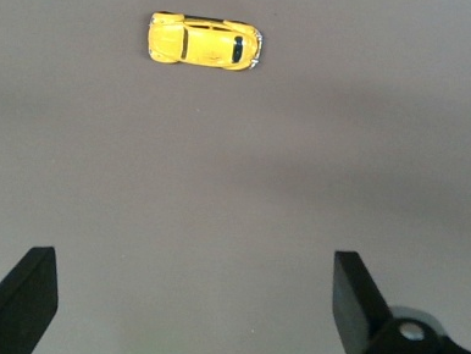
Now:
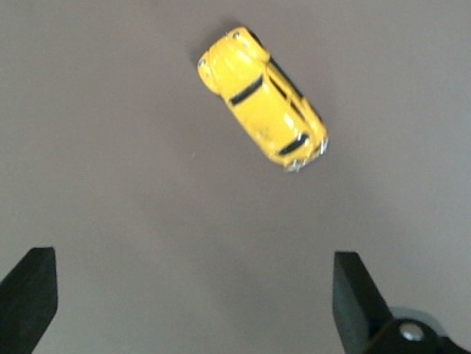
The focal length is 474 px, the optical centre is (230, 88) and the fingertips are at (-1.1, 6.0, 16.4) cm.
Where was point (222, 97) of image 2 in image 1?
[177, 60]
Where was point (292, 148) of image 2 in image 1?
[238, 52]
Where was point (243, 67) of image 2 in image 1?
[173, 33]
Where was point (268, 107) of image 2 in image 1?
[203, 41]
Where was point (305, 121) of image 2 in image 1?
[232, 30]
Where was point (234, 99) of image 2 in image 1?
[183, 54]
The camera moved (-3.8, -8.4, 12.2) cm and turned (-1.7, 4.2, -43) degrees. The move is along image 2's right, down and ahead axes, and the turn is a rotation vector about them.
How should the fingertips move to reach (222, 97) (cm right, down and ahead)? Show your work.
Match in image 1: (177, 60)
Lens distortion: small
Corrected for the turn = (177, 60) rotated by (1.7, -4.2, 43) degrees = (183, 5)
Parallax in y = 5 - 97 = -92 px
Pixels from centre = 5 - 88 = -83 px
Depth = (focal length · move down - pixels from centre · move ahead) / parallax = (474 · (-8.4) - (-83) · 12.2) / (-92) = (-3981.6 - (-1012.6)) / (-92) = -2969 / (-92) = 32.3 cm
Right of the camera = (x - centre x) · depth / focal length = (222 - 230) · 32.3 / 474 = -0.5 cm
Down from the camera = (y - centre y) · depth / focal length = (97 - 88) · 32.3 / 474 = 0.6 cm
Offset = (right, down, depth) - fingertips = (-0.5, 0.6, 32.3) - (-1.1, 6.0, 16.4) = (0.6, -5.4, 15.9) cm
Between the fingers? no
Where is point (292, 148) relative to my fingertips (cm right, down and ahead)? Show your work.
Match in image 1: (238, 52)
Lens distortion: small
Corrected for the turn = (238, 52) rotated by (1.7, -4.2, 43) degrees = (234, 42)
Parallax in y = 42 - 148 = -106 px
Pixels from centre = 42 - 88 = -46 px
Depth = (focal length · move down - pixels from centre · move ahead) / parallax = (474 · (-8.4) - (-46) · 12.2) / (-106) = (-3981.6 - (-561.2)) / (-106) = -3420.4 / (-106) = 32.3 cm
Right of the camera = (x - centre x) · depth / focal length = (292 - 230) · 32.3 / 474 = 4.2 cm
Down from the camera = (y - centre y) · depth / focal length = (148 - 88) · 32.3 / 474 = 4.1 cm
Offset = (right, down, depth) - fingertips = (4.2, 4.1, 32.3) - (-1.1, 6.0, 16.4) = (5.3, -1.9, 15.9) cm
Between the fingers? no
